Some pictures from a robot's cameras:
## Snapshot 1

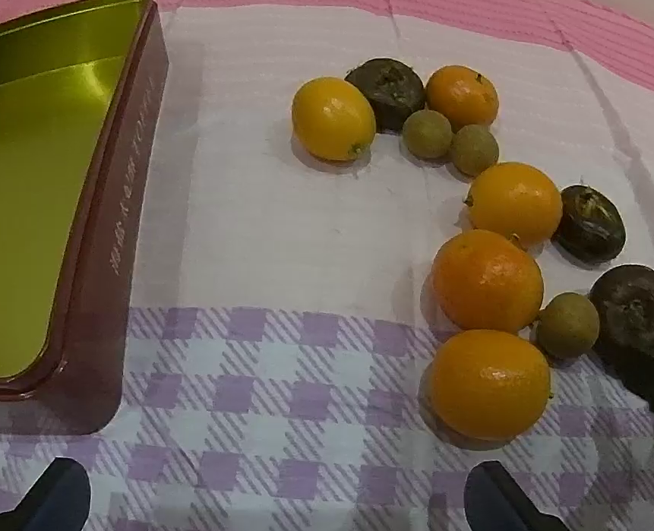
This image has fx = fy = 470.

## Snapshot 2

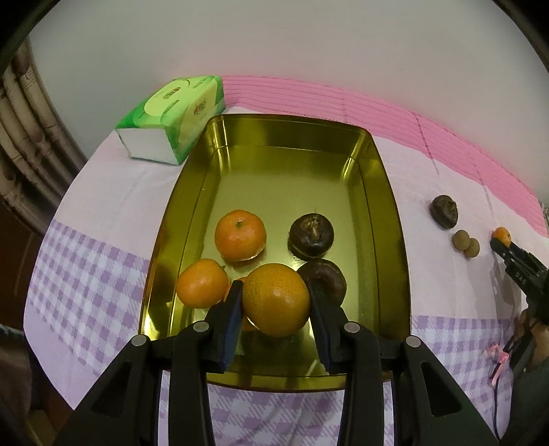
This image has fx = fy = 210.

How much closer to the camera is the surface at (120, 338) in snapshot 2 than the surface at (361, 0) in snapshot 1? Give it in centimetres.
19.3 cm

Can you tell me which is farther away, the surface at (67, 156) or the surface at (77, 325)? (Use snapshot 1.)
the surface at (67, 156)

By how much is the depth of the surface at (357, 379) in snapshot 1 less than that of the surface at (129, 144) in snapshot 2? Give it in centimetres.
5.7 cm

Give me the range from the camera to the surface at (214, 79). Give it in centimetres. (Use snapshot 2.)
roughly 22.7 cm

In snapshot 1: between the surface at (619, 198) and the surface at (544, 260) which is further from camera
the surface at (619, 198)

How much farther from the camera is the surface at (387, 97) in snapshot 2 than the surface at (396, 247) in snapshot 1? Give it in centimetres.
12.8 cm

